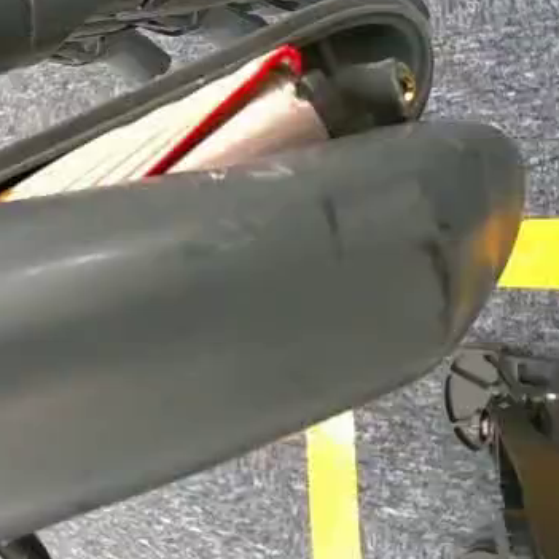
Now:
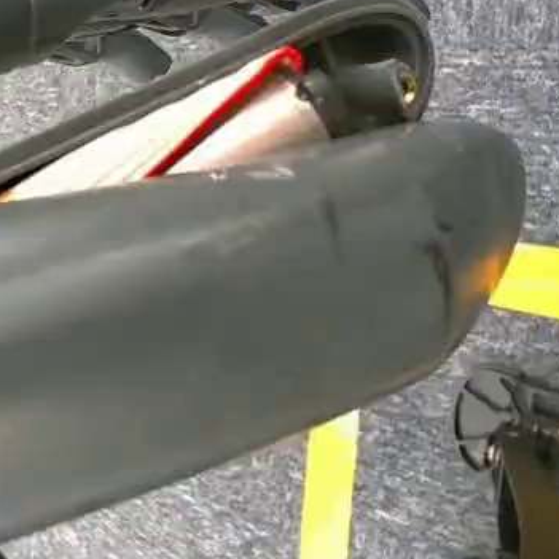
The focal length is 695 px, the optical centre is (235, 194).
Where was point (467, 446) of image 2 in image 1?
[461, 427]
